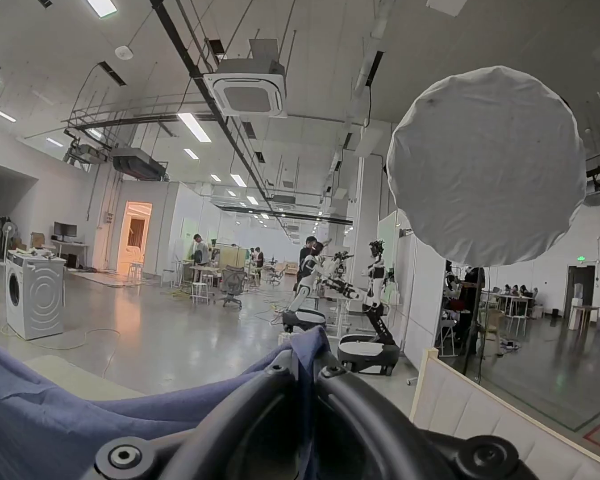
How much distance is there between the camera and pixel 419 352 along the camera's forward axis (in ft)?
8.442

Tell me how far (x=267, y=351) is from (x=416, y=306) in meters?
2.036

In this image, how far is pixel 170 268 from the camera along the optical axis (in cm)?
661.7

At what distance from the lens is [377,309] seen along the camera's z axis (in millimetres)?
2698

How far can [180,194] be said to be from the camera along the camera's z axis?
691.7 centimetres

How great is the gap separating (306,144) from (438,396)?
813.9cm

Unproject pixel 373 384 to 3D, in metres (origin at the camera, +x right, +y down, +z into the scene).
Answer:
(0.750, 1.485, 2.263)

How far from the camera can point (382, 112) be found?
575.9 centimetres

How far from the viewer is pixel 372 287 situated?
265.8cm

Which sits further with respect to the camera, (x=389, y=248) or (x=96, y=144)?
(x=96, y=144)

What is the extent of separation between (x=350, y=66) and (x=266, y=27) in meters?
1.907

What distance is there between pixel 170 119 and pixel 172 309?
384.4cm

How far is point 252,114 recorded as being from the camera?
3484mm

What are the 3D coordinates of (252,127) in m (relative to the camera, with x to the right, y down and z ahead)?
(-1.510, -3.526, 7.340)

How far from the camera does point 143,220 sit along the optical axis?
22.647 feet

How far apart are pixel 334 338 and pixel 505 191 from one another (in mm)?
3506

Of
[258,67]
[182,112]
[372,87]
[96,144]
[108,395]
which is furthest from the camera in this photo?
[96,144]

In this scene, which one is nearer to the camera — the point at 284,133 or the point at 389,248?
the point at 389,248

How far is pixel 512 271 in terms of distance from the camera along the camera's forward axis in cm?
566.9

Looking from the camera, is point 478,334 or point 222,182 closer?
point 478,334

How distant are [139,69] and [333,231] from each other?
271.86 inches

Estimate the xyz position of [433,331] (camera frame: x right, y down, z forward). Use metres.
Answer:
(1.406, 0.970, 2.321)

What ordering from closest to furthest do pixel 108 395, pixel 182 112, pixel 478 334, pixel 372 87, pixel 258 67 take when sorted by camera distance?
pixel 108 395
pixel 258 67
pixel 478 334
pixel 182 112
pixel 372 87
